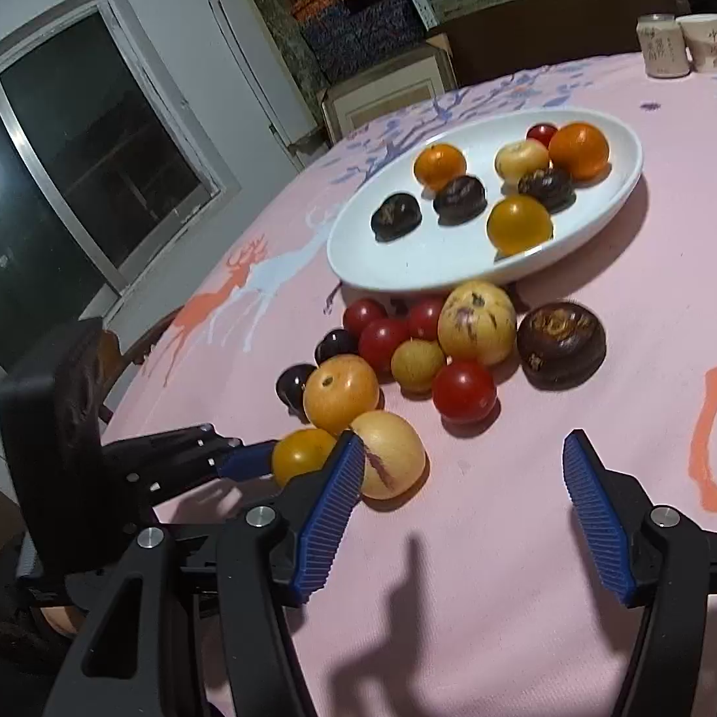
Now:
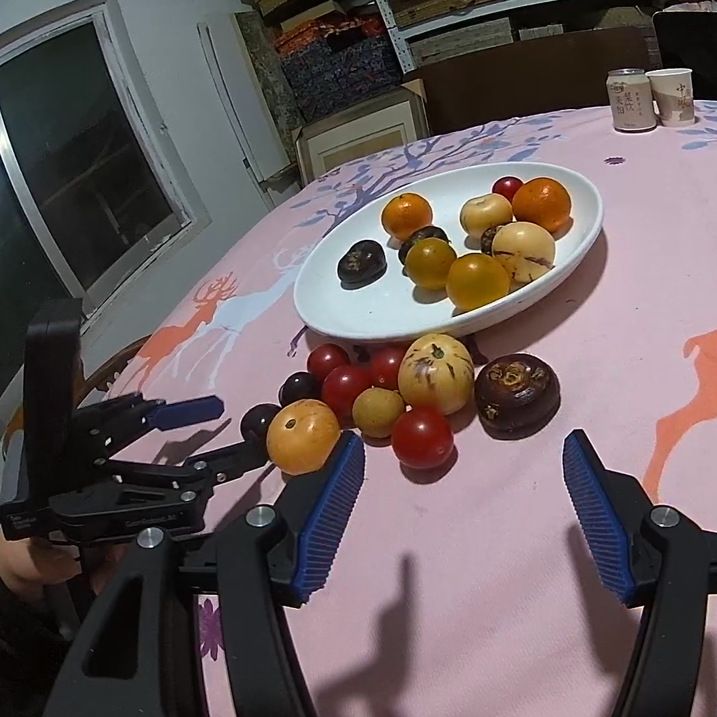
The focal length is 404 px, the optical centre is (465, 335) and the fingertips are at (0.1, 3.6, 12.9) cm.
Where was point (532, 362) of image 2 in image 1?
[576, 309]
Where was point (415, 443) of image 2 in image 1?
[457, 396]
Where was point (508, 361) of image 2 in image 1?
[552, 308]
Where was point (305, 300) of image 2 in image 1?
[339, 256]
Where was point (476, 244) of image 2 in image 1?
[512, 192]
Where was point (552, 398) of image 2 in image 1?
[598, 347]
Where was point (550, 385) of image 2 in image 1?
[595, 334]
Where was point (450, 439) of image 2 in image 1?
[492, 391]
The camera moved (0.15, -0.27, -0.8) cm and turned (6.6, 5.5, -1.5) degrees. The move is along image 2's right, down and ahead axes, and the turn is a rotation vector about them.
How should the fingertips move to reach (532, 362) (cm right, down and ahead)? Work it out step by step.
Match in image 1: (576, 309)
Lens distortion: small
Without the rotation = (576, 309) rotated by (-6.6, -5.5, 1.5) degrees = (535, 358)
Shift in y = 358 - 362 = -4 px, too small to triangulate
Depth ~ 19.7 cm
Right of the camera = (x - centre x) * depth / focal length = (532 - 465) * 19.7 / 404 = 3.3 cm
Down from the camera = (y - centre y) * depth / focal length = (362 - 335) * 19.7 / 404 = 1.3 cm
From the fingertips = (right, down, depth) - fingertips = (3.3, 1.3, 19.7) - (0.1, 3.6, 12.9) = (3.2, -2.3, 6.8) cm
Between the fingers? no
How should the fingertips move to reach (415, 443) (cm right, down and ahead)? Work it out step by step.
Match in image 1: (457, 396)
Lens distortion: small
Without the rotation = (457, 396) rotated by (-6.6, -5.5, 1.5) degrees = (415, 445)
Shift in y = 445 - 443 = 2 px, too small to triangulate
Depth ~ 17.6 cm
Right of the camera = (x - centre x) * depth / focal length = (415 - 465) * 17.6 / 404 = -2.2 cm
Down from the camera = (y - centre y) * depth / focal length = (443 - 335) * 17.6 / 404 = 4.7 cm
From the fingertips = (right, down, depth) - fingertips = (-2.2, 4.7, 17.6) - (0.1, 3.6, 12.9) = (-2.3, 1.1, 4.7) cm
Between the fingers? no
